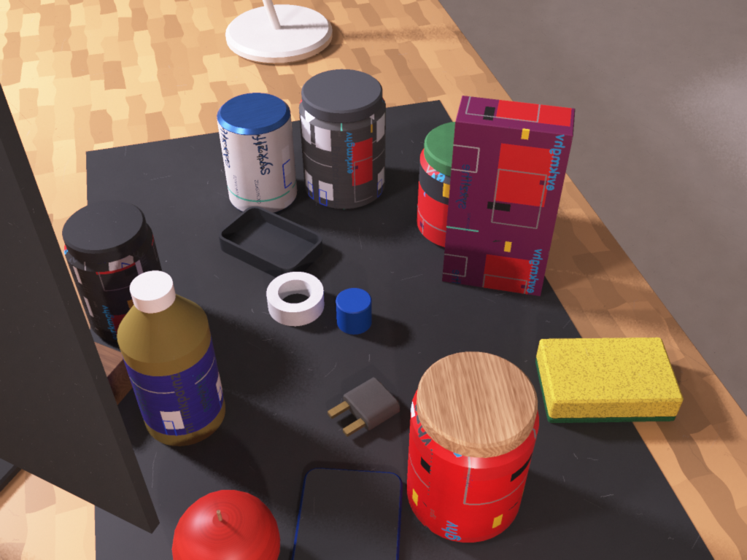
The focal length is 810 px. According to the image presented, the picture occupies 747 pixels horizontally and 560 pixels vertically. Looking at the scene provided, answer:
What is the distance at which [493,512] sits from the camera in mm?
572

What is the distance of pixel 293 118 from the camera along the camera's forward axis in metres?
1.01

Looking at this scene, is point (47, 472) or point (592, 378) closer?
point (47, 472)

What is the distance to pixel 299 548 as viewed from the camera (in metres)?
0.59

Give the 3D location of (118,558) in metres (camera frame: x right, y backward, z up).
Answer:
(-0.186, -0.595, -0.203)

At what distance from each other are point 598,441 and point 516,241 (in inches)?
7.56

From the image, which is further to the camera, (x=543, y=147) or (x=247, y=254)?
(x=247, y=254)

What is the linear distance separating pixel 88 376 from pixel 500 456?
26.9 cm

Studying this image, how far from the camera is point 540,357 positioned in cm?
70.4

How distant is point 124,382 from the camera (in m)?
0.69

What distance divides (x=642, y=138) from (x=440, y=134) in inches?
72.65

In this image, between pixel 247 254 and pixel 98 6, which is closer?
pixel 247 254

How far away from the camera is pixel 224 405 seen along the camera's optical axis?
0.68 metres

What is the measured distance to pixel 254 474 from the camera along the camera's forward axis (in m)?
0.65

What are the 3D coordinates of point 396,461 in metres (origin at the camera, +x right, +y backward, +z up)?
(0.018, -0.654, -0.145)

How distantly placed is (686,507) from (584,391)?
115mm

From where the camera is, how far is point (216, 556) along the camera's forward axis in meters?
0.53
